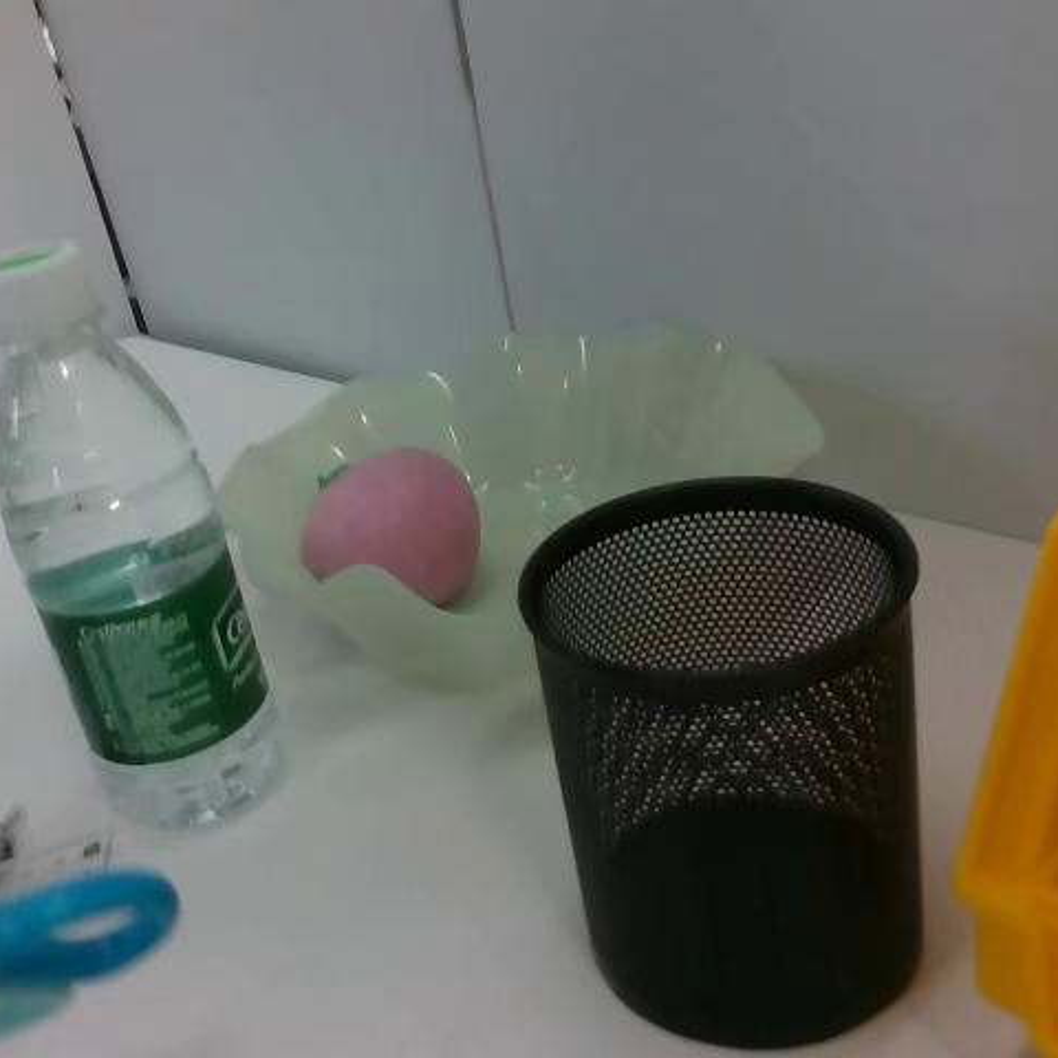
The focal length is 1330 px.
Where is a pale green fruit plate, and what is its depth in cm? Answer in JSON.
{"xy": [629, 408], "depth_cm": 54.0}
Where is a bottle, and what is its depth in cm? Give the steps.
Pixel: (128, 598)
Endpoints: (15, 253), (221, 821)
Size in the image = sqrt((221 - 15)^2 + (821 - 253)^2) = 604 px
Real size: about 17.8 cm
Depth = focal length * real size / size in the image = 1330 * 17.8 / 604 = 39.2 cm
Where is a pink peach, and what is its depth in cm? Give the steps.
Pixel: (393, 523)
Endpoints: (316, 501), (479, 539)
Size in the image = sqrt((479 - 316)^2 + (539 - 501)^2) = 167 px
Real size: about 6.1 cm
Depth = focal length * real size / size in the image = 1330 * 6.1 / 167 = 48.6 cm
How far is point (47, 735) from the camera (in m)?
0.480
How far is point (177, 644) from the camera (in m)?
0.384
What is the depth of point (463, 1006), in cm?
32.8
